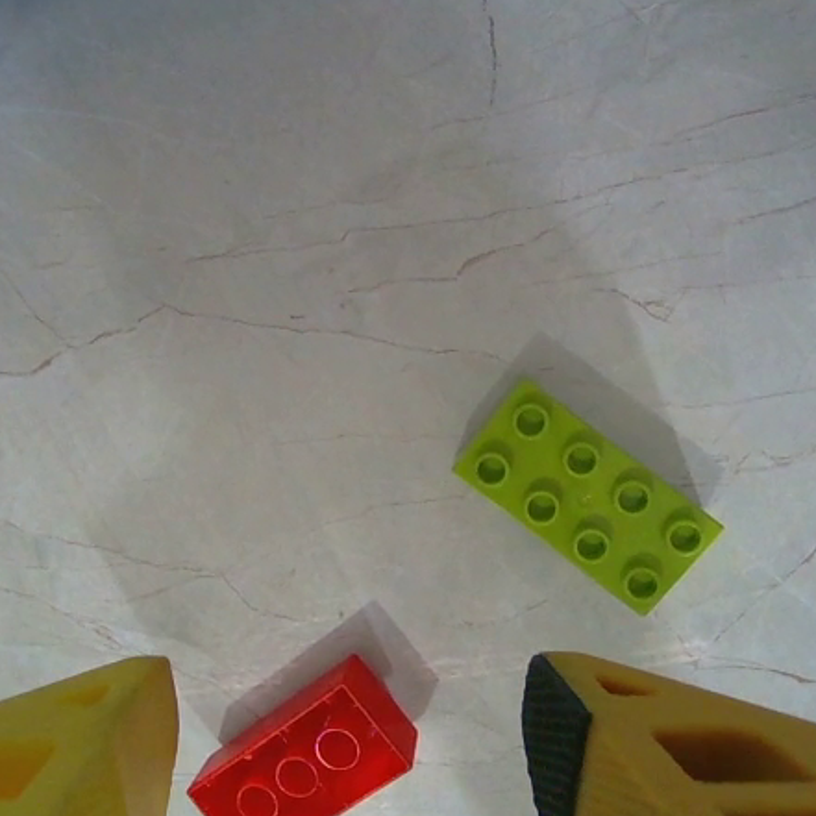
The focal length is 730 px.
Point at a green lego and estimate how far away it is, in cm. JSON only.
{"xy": [589, 496], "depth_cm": 18.9}
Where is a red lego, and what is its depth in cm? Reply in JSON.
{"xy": [302, 761], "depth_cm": 21.2}
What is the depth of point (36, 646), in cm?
25.1
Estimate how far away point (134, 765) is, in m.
0.076
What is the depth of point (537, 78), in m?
0.197
